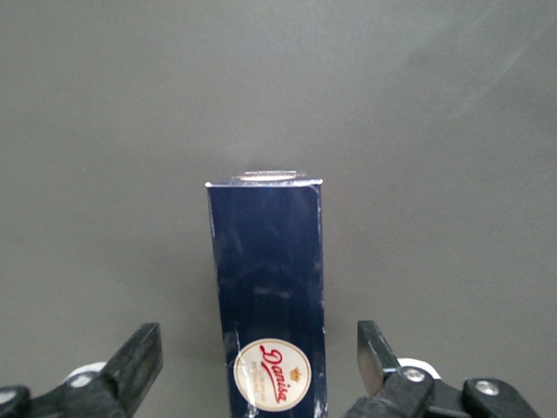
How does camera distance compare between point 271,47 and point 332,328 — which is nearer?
point 271,47

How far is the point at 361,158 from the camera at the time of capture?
24.7cm

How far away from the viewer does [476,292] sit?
261 millimetres

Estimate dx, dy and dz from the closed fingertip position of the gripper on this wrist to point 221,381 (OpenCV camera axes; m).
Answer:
(-0.036, 0.084, 0.109)

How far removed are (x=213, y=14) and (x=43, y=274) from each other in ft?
0.763

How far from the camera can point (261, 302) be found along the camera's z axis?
13.7 centimetres

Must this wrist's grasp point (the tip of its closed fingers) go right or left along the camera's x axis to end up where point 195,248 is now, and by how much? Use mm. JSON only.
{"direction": "left", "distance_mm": 53}

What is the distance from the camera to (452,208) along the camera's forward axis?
25.2 cm

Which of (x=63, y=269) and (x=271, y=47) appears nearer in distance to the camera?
(x=271, y=47)

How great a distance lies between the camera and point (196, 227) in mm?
255

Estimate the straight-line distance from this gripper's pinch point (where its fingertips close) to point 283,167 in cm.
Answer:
12.2

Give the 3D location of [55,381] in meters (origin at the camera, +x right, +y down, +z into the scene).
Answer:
(-0.184, 0.137, 0.273)

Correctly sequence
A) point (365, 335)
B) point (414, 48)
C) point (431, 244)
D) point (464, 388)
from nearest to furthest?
point (464, 388), point (365, 335), point (414, 48), point (431, 244)

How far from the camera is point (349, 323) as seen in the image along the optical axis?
265 mm

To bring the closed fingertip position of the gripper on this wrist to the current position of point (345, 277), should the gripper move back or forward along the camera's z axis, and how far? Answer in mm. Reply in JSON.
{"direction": "forward", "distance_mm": 96}

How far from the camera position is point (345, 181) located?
250 mm

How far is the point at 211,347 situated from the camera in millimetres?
268

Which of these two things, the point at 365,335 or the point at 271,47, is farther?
the point at 271,47

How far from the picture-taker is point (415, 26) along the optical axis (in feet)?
0.768

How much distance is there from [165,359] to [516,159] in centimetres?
31.0

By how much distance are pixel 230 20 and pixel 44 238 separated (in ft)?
0.696

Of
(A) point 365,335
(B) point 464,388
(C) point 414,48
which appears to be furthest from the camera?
(C) point 414,48

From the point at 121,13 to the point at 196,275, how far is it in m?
0.194

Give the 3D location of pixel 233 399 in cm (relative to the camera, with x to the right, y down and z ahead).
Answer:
(-2.0, 8.0, 14.5)

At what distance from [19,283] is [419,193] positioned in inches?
12.37

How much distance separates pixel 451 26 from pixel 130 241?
280 millimetres

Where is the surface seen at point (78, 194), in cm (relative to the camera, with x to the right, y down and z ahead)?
(-15.2, -1.4, 25.1)
